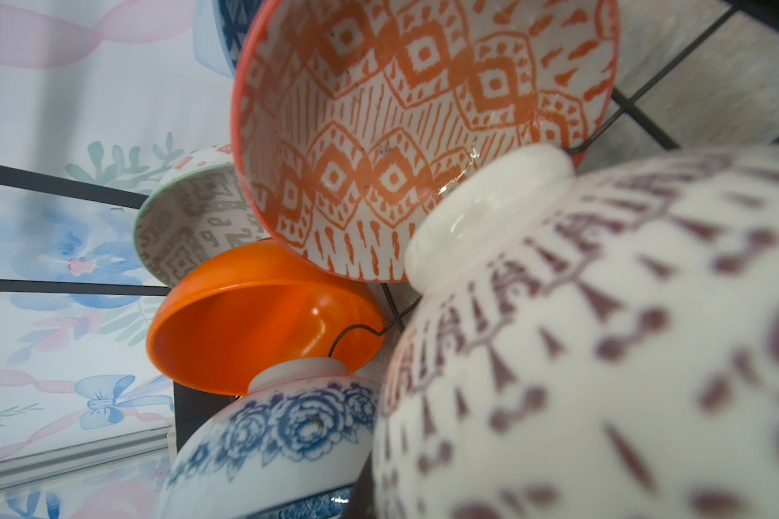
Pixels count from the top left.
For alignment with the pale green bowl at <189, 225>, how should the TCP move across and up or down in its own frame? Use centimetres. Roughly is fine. It's 13cm left and 3cm up.
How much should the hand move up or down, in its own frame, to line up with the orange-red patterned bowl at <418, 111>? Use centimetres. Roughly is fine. The gripper should go 8cm up.
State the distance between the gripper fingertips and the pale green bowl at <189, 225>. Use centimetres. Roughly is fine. Something like 18cm.
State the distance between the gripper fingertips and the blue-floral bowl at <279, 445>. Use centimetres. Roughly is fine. Something like 4cm.
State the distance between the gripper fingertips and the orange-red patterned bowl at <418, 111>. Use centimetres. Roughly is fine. Something like 12cm.
